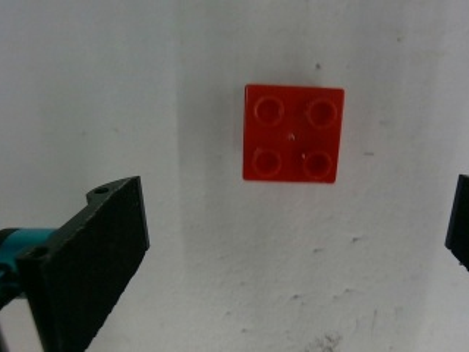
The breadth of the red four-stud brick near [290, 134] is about 3.0 cm.
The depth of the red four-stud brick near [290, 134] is 9.9 cm.
